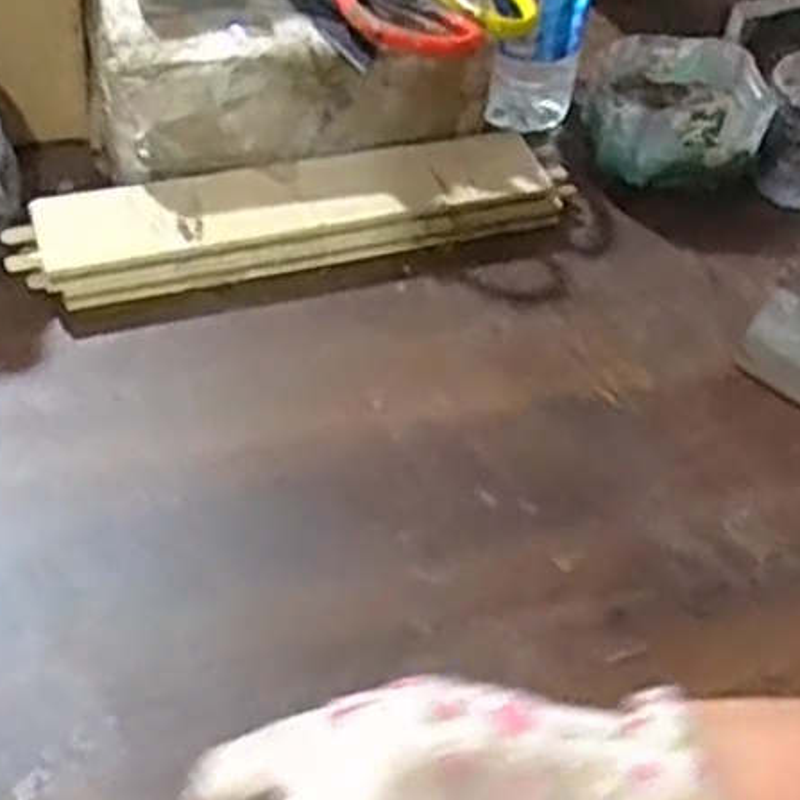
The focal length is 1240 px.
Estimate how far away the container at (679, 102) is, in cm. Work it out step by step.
Endpoints: (581, 108), (775, 108)
Actual span ≈ 12.0 cm
Span in the image = 775 − 581 = 194 px
Depth = focal length × actual span / span in the image = 1240 × 12.0 / 194 = 76.7 cm
